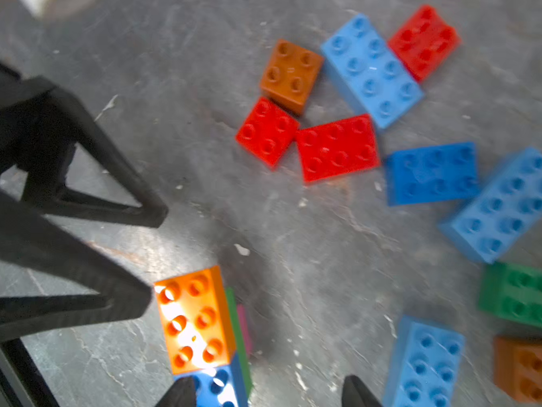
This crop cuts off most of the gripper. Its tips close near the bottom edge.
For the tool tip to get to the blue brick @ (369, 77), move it 6.1 cm right, 9.5 cm up and 12.7 cm forward.
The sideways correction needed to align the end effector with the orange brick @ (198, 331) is 3.7 cm left.
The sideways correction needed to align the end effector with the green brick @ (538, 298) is 16.2 cm right.
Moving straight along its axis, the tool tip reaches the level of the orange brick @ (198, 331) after 4.3 cm.
